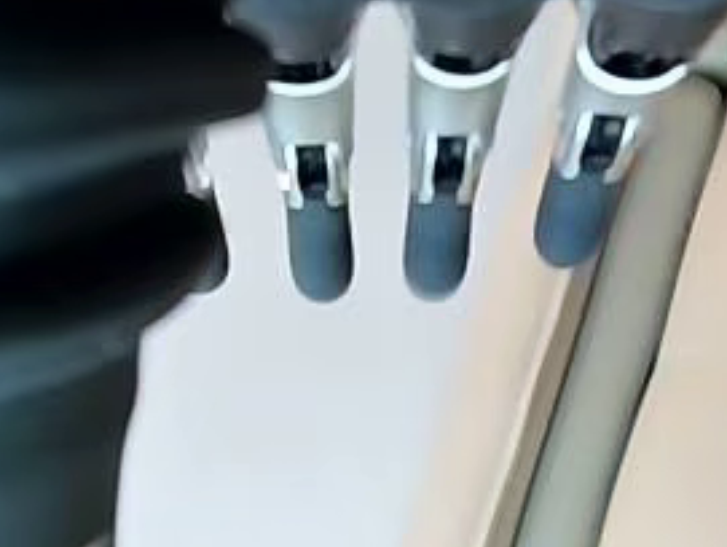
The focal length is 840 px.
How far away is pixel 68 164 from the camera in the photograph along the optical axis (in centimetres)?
5.2

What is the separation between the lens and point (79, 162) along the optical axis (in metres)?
0.053

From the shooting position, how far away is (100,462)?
62 mm

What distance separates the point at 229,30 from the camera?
63 mm

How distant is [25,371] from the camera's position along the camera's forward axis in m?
0.051

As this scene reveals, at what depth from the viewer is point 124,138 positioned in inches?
2.17

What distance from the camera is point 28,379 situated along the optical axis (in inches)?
2.04

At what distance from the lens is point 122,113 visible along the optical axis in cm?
5.4
